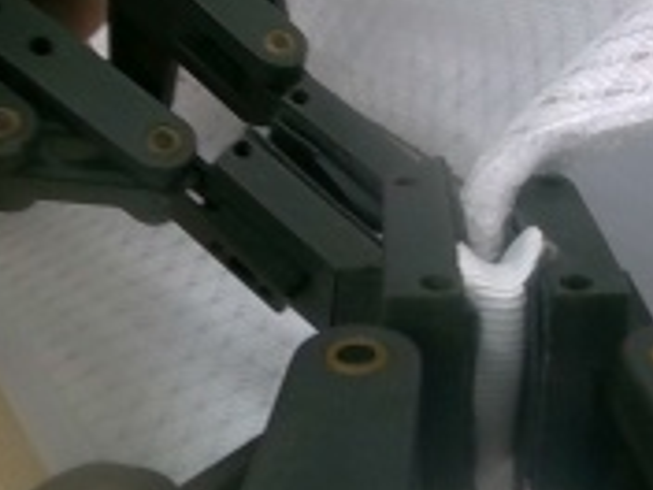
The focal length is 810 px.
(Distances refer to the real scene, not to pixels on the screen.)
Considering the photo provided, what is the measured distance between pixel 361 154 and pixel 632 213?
7.9cm

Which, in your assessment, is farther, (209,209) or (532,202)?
(209,209)

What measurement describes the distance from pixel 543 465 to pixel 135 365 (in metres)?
0.127

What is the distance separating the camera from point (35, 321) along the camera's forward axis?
0.210 m

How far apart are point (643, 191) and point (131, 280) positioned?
0.122 metres

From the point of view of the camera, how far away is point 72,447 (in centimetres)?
18.9

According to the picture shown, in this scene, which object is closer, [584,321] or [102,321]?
[584,321]

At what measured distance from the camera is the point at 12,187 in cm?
13.0

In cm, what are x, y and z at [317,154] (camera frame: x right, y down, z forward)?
(-0.1, -1.5, 13.0)

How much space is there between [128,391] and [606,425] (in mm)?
131

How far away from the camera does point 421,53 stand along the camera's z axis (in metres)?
0.179

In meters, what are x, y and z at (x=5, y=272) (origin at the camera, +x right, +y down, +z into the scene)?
(-0.084, 0.007, 0.221)

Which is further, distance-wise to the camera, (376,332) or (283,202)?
(283,202)

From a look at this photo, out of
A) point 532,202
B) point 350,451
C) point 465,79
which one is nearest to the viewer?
point 350,451

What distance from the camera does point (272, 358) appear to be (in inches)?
6.93

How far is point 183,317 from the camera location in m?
0.190

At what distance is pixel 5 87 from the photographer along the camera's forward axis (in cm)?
12.7

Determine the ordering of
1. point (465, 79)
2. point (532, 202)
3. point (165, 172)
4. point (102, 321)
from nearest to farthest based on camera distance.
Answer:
1. point (532, 202)
2. point (165, 172)
3. point (465, 79)
4. point (102, 321)

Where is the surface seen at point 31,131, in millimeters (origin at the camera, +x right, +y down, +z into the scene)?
(-44, -17, 124)

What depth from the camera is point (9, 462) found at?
0.662 feet

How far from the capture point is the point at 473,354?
0.080 meters

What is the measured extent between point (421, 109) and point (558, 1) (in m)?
0.038
